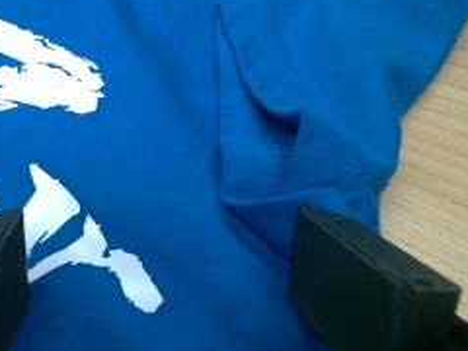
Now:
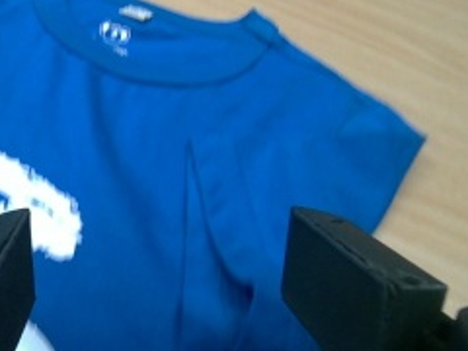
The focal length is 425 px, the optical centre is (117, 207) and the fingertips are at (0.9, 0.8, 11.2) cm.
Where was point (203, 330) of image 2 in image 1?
[245, 169]
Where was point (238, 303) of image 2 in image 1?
[282, 141]
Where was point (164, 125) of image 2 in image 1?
out of view
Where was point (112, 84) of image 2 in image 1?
out of view
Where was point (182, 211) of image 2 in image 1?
[212, 66]
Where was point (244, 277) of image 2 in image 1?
[287, 113]
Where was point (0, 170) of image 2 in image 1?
[12, 39]
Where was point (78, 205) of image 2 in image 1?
[98, 68]
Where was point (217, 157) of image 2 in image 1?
[248, 18]
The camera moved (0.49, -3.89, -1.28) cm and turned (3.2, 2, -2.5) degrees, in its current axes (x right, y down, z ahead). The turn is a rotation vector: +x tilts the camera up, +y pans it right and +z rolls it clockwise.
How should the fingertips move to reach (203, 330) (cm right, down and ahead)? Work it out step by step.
Match in image 1: (245, 169)
Lens distortion: small
With the camera's turn undone = (245, 169) rotated by (-3.2, -2, 2.5) degrees = (230, 198)
Disparity in y = 198 - 330 = -132 px
Pixels from centre = 198 - 207 = -9 px
Depth = (focal length · move down - pixels from centre · move ahead) / disparity = (425 · (-3.89) - (-9) · (-1.28)) / (-132) = (-1653.25 - 11.52) / (-132) = -1664.77 / (-132) = 12.6 cm
Right of the camera = (x - centre x) · depth / focal length = (203 - 117) · 12.6 / 425 = 2.5 cm
Down from the camera = (y - centre y) · depth / focal length = (330 - 207) · 12.6 / 425 = 3.6 cm
Offset = (right, down, depth) - fingertips = (2.5, 3.6, 12.6) - (0.9, 0.8, 11.2) = (1.6, 2.8, 1.4) cm
Would the fingertips close on that exact spot? no
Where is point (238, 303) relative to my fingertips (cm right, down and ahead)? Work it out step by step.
Match in image 1: (282, 141)
Lens distortion: small
With the camera's turn undone = (282, 141) rotated by (-3.2, -2, 2.5) degrees = (266, 173)
Disparity in y = 173 - 303 = -130 px
Pixels from centre = 173 - 207 = -34 px
Depth = (focal length · move down - pixels from centre · move ahead) / disparity = (425 · (-3.89) - (-34) · (-1.28)) / (-130) = (-1653.25 - 43.52) / (-130) = -1696.77 / (-130) = 13.1 cm
Right of the camera = (x - centre x) · depth / focal length = (238 - 117) · 13.1 / 425 = 3.7 cm
Down from the camera = (y - centre y) · depth / focal length = (303 - 207) · 13.1 / 425 = 3.0 cm
Offset = (right, down, depth) - fingertips = (3.7, 3.0, 13.1) - (0.9, 0.8, 11.2) = (2.8, 2.2, 1.9) cm
Would the fingertips close on that exact spot? no
